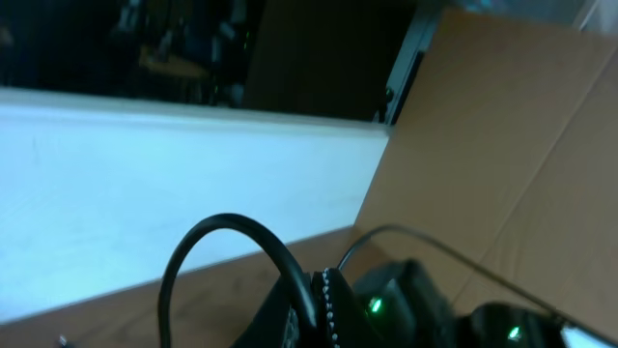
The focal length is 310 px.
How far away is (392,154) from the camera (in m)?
1.032

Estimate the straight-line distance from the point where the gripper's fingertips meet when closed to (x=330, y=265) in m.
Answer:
0.858

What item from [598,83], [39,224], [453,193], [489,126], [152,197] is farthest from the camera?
[453,193]

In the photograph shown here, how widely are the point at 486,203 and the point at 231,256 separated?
69.1 cm

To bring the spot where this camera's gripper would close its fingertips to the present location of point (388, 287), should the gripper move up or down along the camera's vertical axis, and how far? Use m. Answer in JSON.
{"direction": "down", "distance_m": 0.065}

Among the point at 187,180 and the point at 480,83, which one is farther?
the point at 480,83

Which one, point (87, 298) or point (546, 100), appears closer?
point (87, 298)

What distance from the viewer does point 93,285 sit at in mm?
588

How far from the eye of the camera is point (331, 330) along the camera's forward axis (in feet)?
0.204

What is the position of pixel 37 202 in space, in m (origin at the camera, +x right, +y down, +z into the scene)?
(-0.406, 0.042, 0.460)

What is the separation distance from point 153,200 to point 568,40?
0.944 meters

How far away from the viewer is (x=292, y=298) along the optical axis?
3.02 inches

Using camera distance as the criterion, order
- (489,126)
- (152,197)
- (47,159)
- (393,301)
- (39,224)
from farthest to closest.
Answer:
(489,126) > (152,197) > (39,224) > (47,159) > (393,301)

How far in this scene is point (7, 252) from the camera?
467mm

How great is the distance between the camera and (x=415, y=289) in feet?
0.882

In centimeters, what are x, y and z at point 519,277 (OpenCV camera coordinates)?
(53.5, 26.6, 79.9)

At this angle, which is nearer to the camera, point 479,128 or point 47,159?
point 47,159

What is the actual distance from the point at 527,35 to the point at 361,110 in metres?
0.470

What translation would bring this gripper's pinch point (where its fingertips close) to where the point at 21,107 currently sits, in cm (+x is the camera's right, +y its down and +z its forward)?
(-37.6, -12.0, 30.9)

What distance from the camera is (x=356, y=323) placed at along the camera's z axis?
0.062m

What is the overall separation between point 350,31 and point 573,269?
80.0 centimetres

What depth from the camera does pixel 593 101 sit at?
26.49 inches

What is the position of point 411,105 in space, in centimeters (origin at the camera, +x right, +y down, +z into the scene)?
(31.1, -21.1, 96.7)

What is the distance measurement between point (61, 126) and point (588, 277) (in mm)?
1058

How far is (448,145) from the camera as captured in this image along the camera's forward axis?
896 millimetres

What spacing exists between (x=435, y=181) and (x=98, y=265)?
0.857 meters

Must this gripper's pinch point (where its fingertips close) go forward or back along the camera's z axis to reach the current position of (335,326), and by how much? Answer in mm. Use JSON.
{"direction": "back", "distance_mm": 32}
